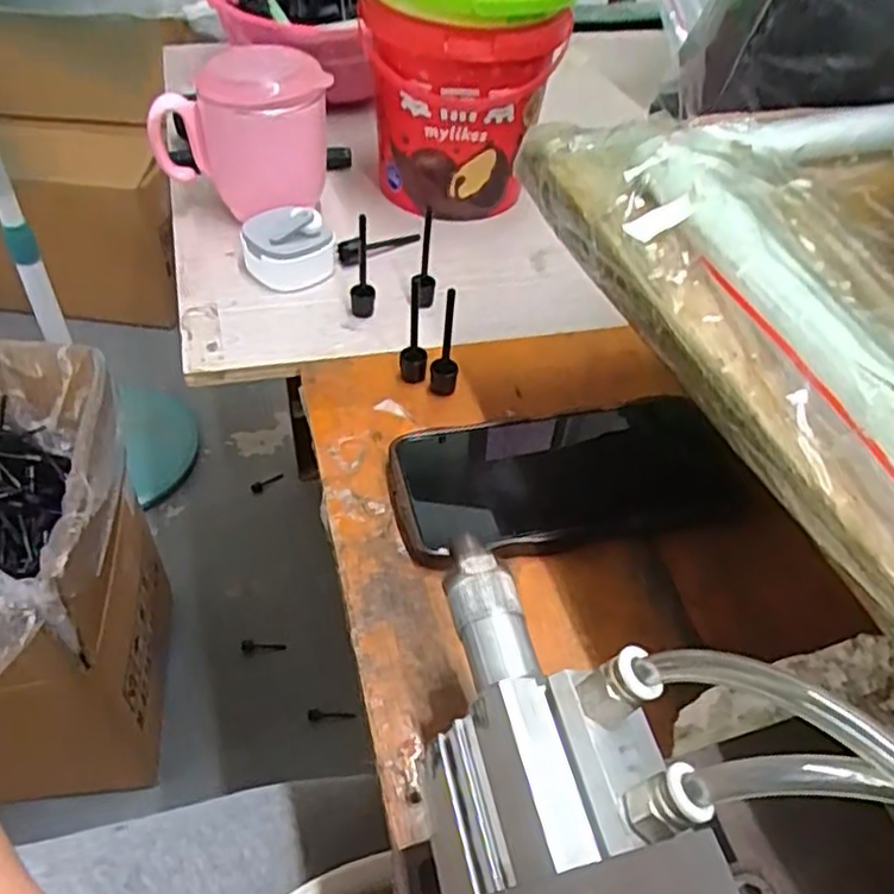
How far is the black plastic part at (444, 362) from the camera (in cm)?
40.4
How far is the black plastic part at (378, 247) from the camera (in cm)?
51.3
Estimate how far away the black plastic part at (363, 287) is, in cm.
45.3
